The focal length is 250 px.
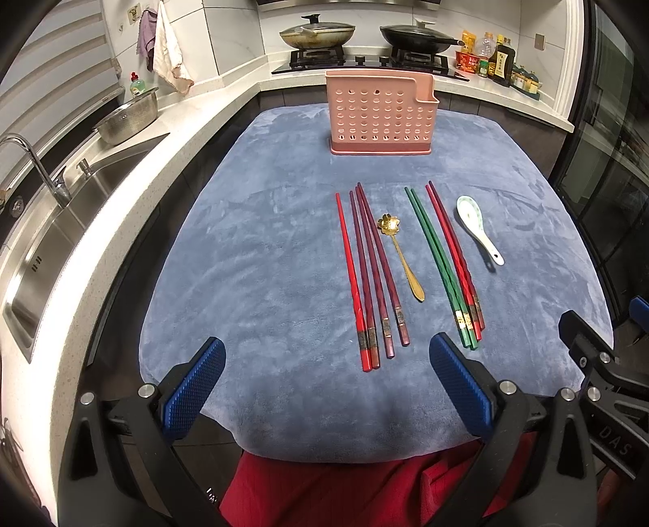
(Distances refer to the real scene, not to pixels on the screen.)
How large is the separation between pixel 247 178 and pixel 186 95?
2.279 ft

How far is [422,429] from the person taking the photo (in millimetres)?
175

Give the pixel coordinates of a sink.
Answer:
[61,227]

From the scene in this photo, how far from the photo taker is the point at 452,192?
33.8 centimetres

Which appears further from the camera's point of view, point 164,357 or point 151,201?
point 151,201

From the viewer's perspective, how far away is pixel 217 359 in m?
0.10

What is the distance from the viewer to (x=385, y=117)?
1.131 ft

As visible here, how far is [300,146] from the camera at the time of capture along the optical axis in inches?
17.37

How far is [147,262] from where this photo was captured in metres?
0.33

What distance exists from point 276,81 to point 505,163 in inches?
28.85

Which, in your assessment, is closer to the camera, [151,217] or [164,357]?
[164,357]

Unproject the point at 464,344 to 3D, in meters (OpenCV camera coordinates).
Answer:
(0.138, 0.080, 0.211)

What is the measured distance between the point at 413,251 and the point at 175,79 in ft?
3.14

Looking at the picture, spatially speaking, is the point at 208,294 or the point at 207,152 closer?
the point at 208,294

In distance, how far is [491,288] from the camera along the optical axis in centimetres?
24.4

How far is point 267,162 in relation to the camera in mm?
419

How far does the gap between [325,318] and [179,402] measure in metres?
0.19

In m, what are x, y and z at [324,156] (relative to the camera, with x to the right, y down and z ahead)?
(-0.002, -0.188, 0.412)
